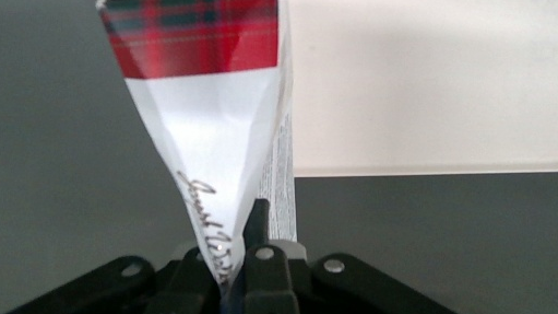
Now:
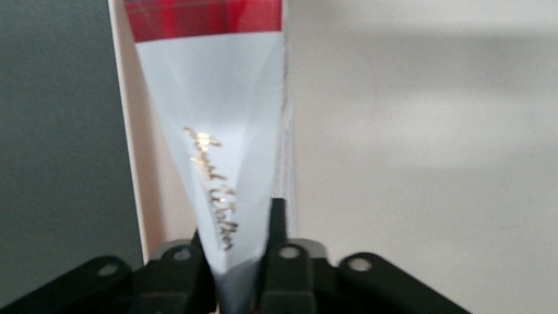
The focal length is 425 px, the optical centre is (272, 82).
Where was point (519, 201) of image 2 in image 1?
[435, 67]
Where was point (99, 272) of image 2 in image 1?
on the gripper
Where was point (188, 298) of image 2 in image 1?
on the gripper
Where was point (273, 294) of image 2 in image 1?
on the gripper
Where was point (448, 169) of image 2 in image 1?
[401, 47]
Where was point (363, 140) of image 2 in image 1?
[360, 30]
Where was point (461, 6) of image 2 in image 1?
out of view
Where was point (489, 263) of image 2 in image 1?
[418, 99]
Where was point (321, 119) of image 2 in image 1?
[340, 18]
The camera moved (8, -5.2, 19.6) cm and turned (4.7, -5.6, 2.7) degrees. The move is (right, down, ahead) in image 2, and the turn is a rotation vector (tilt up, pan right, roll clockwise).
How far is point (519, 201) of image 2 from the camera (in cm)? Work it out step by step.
In image 1: (435, 67)
Lens distortion: small
Corrected for the turn = (435, 67) rotated by (-4.7, 5.6, -2.7) degrees = (485, 93)
Parallax in y = 93 - 201 = -108 px
Pixels from centre = 93 - 82 = 11 px
Depth = (focal length * move down - pixels from centre * move ahead) / parallax = (425 * (-5.2) - 11 * 19.6) / (-108) = (-2210 - 215.6) / (-108) = -2425.6 / (-108) = 22.5 cm
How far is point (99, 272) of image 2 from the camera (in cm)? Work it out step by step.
In image 1: it moves with the camera, so can't triangulate
Depth: about 10.7 cm
